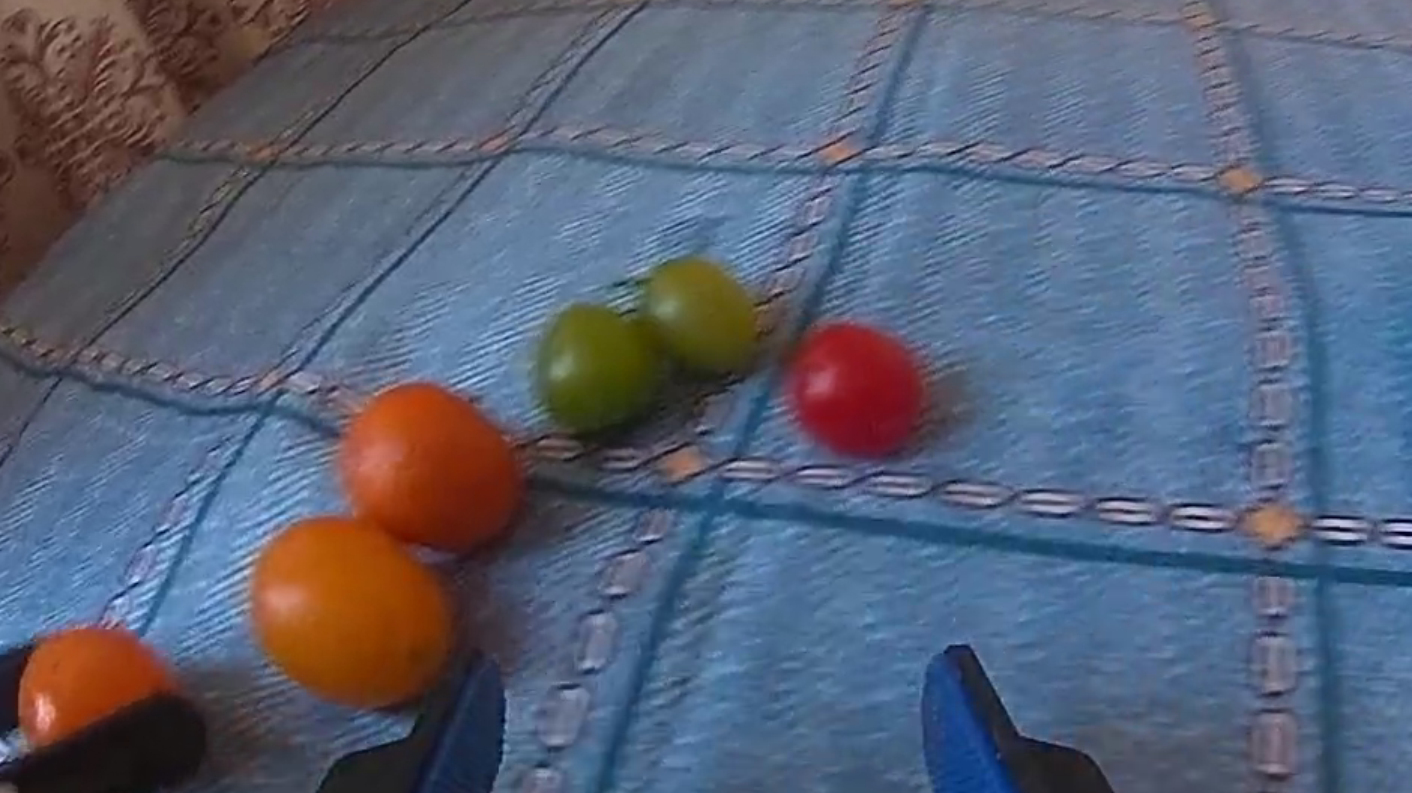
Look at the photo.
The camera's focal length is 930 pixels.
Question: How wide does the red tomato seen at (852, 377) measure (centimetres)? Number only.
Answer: 2.8

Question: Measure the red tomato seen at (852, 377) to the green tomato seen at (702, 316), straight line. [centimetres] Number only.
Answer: 4.2

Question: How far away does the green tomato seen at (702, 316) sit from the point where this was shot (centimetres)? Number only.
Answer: 20.9

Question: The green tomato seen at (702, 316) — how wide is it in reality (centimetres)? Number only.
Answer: 2.6

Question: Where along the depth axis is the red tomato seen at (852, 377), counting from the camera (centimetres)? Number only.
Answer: 18.4

